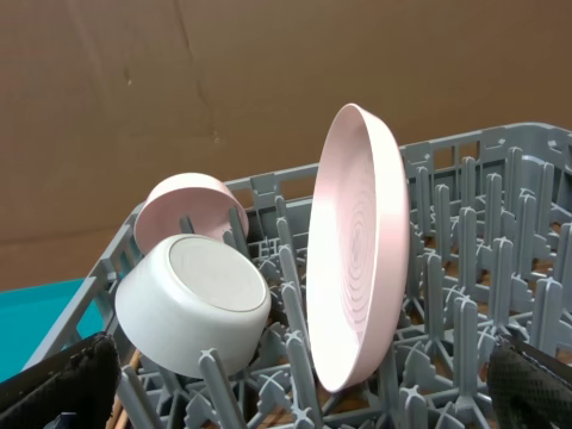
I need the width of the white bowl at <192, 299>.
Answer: The real width of the white bowl at <192, 299> is roughly 0.106 meters.
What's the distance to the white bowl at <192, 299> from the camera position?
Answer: The white bowl at <192, 299> has a depth from the camera of 0.256 meters.
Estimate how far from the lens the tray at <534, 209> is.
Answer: The z-distance from the camera to the tray at <534, 209> is 0.386 meters.
